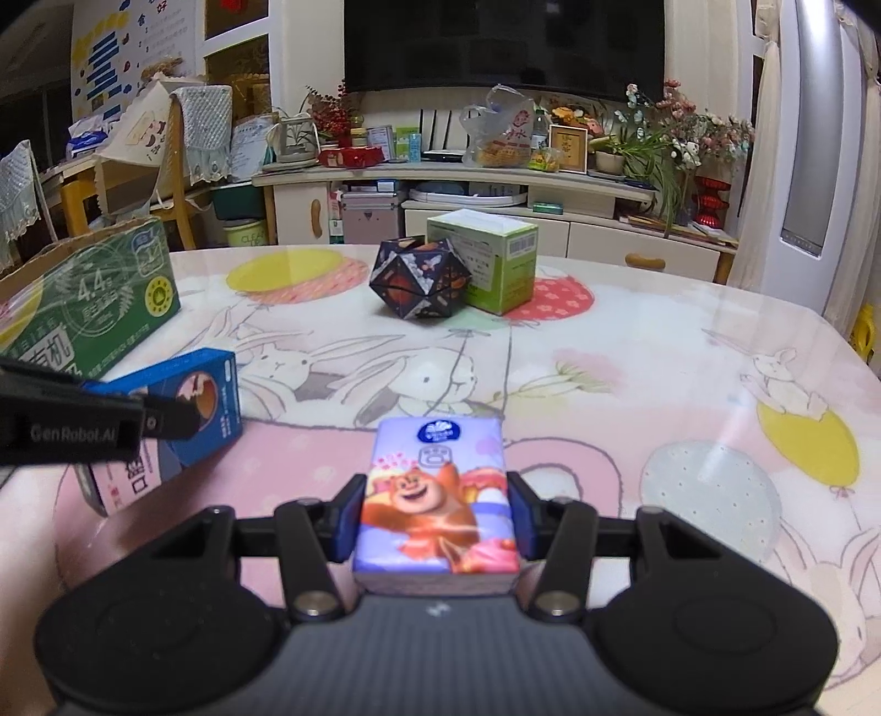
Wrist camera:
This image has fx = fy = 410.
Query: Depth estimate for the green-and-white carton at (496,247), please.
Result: roughly 28.8 centimetres
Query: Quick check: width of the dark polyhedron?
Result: roughly 7.6 centimetres
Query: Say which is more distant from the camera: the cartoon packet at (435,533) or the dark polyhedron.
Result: the dark polyhedron
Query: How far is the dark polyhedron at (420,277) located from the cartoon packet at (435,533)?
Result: roughly 21.5 centimetres
